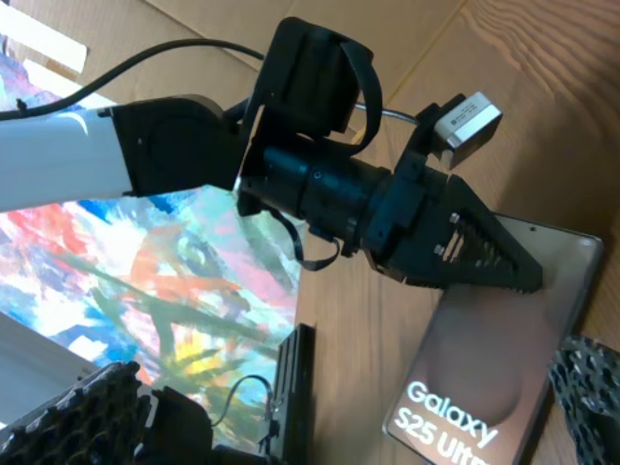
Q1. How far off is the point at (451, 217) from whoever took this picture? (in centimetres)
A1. Somewhere near 25.3 centimetres.

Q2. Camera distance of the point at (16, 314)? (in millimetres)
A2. That's 1188 millimetres.

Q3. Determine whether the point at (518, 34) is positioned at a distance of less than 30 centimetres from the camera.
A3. No

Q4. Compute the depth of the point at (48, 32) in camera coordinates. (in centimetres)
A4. Maybe 73.0 centimetres.

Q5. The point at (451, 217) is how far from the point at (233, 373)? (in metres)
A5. My estimate is 1.181 metres.

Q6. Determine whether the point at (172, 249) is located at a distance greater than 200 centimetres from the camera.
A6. No

